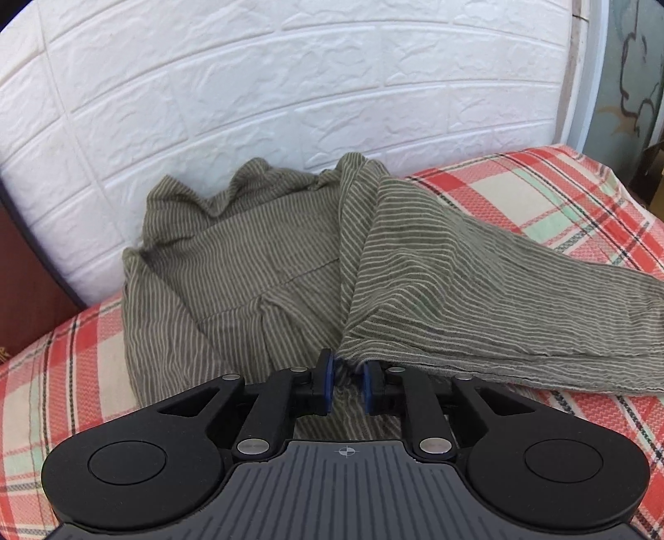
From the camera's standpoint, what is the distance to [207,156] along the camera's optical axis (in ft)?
0.84

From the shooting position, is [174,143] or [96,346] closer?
[96,346]

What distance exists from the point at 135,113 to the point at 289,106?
14.6 centimetres

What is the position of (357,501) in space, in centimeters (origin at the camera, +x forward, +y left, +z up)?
(4.4, -0.2, -3.9)

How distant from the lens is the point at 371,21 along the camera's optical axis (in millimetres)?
223

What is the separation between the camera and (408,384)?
0.308 ft

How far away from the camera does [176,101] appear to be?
208mm

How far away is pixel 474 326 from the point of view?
0.16 meters

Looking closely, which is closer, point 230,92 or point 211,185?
point 230,92

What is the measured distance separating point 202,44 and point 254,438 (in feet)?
0.91

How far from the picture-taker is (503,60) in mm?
299

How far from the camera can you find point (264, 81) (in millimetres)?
233

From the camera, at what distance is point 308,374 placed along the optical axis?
0.345 ft

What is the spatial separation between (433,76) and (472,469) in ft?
1.22

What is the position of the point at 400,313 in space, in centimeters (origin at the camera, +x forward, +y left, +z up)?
(16.1, -2.9, -1.9)

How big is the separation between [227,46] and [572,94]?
1.809ft

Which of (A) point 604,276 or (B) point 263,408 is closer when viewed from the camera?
(B) point 263,408

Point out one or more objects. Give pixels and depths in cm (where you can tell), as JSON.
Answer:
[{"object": "white brick-pattern wall panel", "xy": [248, 83], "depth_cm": 22.8}, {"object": "grey-green pinstriped garment", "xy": [257, 266]}]
